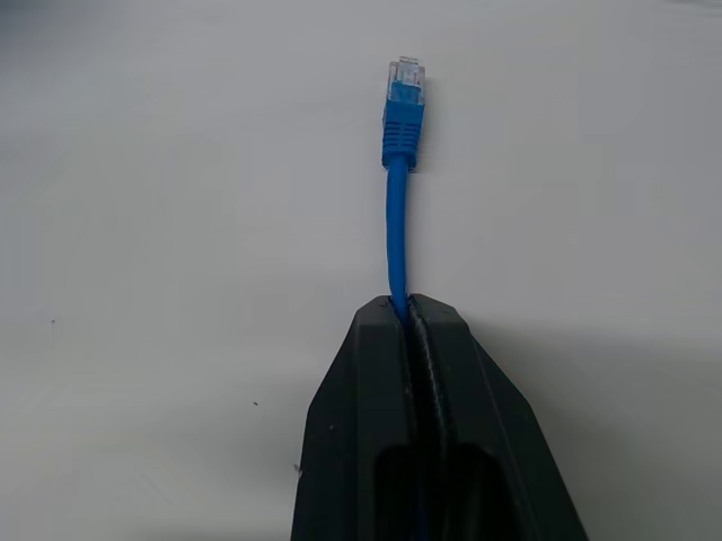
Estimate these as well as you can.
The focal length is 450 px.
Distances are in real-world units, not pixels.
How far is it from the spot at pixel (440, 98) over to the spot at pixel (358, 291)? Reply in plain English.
The segment joining the spot at pixel (440, 98) and the spot at pixel (358, 291) has a length of 0.059 m.
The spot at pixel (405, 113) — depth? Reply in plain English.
Along the camera's viewing axis, the spot at pixel (405, 113) is 0.109 m out.
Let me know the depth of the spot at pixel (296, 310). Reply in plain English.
Measured from the camera, the spot at pixel (296, 310) is 0.103 m away.
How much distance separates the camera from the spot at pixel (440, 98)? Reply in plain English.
The spot at pixel (440, 98) lies at roughly 0.121 m from the camera.
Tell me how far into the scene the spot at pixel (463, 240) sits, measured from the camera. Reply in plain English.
From the lens, the spot at pixel (463, 240) is about 0.106 m away.
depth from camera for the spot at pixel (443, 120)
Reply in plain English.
The range from the camera to the spot at pixel (443, 120) is 0.118 m.
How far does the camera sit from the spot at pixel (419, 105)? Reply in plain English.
From where the picture was taken, the spot at pixel (419, 105) is about 0.110 m away.
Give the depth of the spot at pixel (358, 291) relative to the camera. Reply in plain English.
The spot at pixel (358, 291) is at a depth of 0.104 m.
